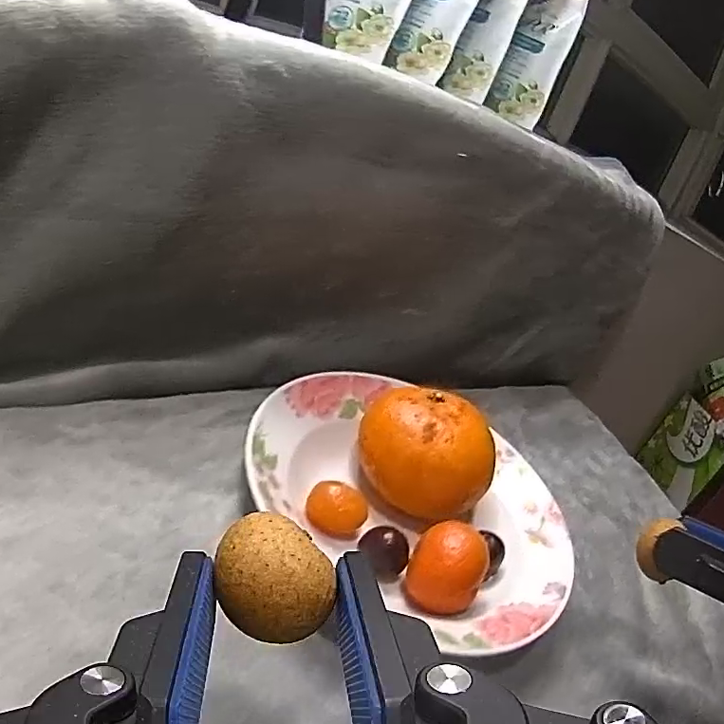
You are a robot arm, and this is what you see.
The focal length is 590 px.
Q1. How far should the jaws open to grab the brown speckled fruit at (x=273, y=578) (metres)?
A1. 0.024

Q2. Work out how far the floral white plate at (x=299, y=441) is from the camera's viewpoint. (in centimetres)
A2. 29.2

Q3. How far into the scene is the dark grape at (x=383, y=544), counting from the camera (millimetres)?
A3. 250

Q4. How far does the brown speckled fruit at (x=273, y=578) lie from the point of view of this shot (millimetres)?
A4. 109

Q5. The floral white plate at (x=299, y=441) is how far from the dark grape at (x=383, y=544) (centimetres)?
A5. 7.0

